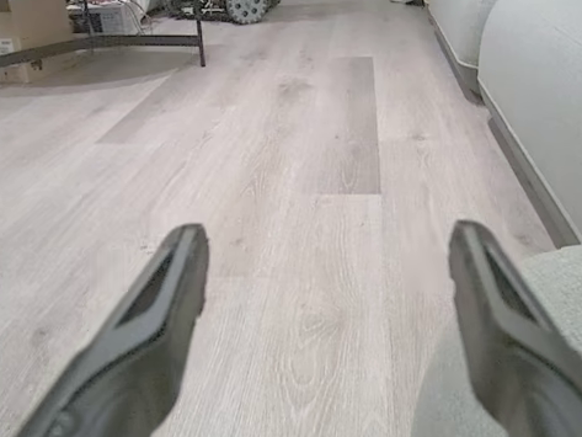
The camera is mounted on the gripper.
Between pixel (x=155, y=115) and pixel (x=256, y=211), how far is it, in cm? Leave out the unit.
68.9
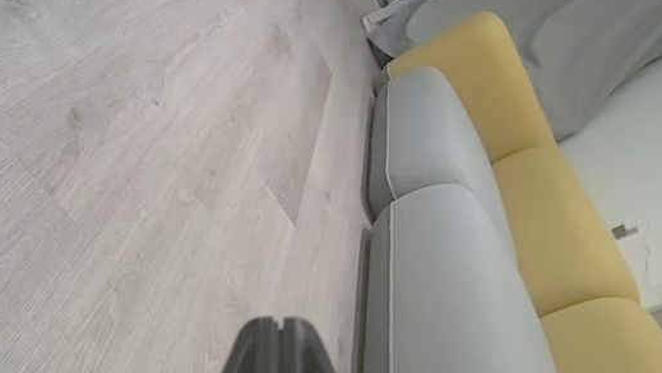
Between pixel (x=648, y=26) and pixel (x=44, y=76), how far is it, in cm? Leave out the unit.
346.1
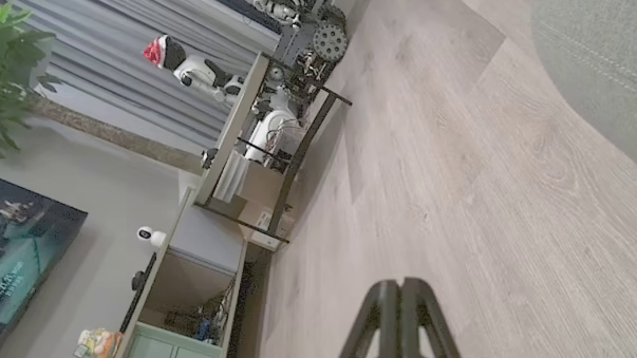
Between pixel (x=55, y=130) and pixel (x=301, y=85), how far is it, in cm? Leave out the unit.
142.4
